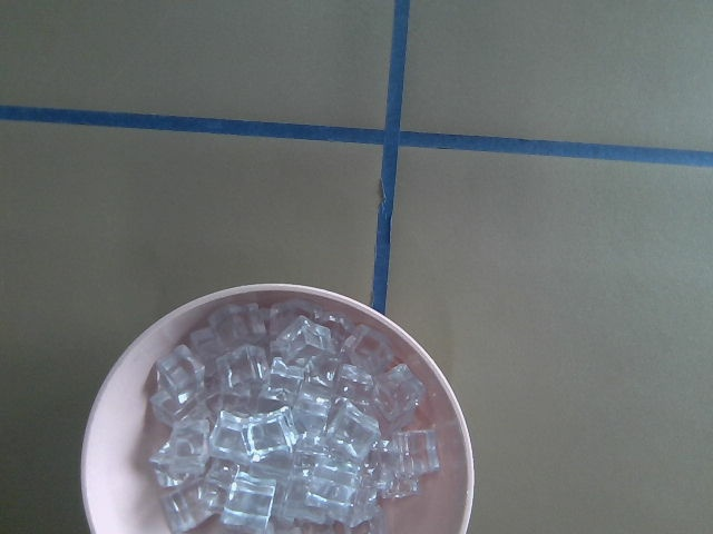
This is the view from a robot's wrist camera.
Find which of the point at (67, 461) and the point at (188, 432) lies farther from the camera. The point at (67, 461).
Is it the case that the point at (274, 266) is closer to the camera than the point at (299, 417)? nope
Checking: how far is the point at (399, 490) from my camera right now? I'd estimate 0.311 metres.
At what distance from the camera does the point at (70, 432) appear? I'd say 0.364 metres.
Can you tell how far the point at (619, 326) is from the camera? Estimated at 0.352 metres.
